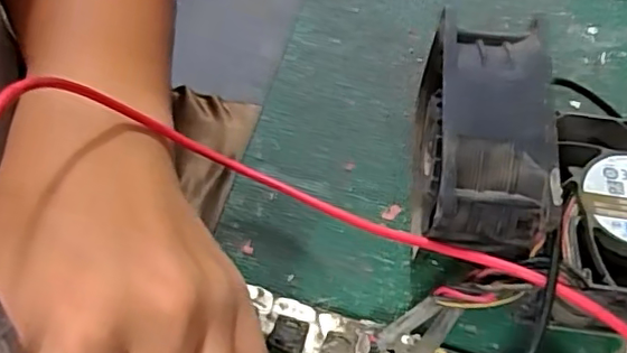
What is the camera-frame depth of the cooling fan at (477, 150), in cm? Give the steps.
Opposite edges: (534, 19), (524, 259)
Physical span across the view ≈ 9.5 cm
Span in the image = √((534 − 524)² + (259 − 19)²) = 240 px
Focal length ≈ 630 px
Distance from the camera = focal length × physical span ÷ span in the image = 630 × 9.5 ÷ 240 = 24.9 cm
